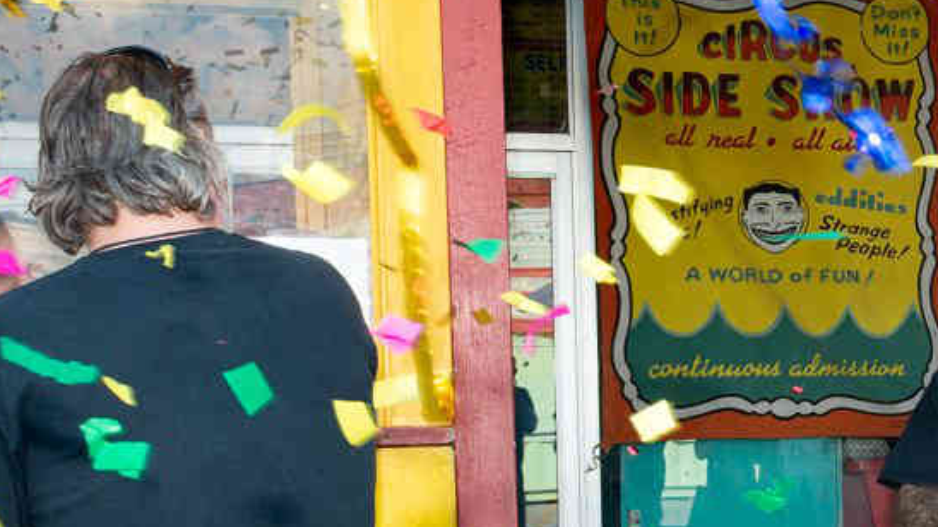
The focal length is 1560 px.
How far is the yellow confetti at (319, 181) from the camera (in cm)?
278.7
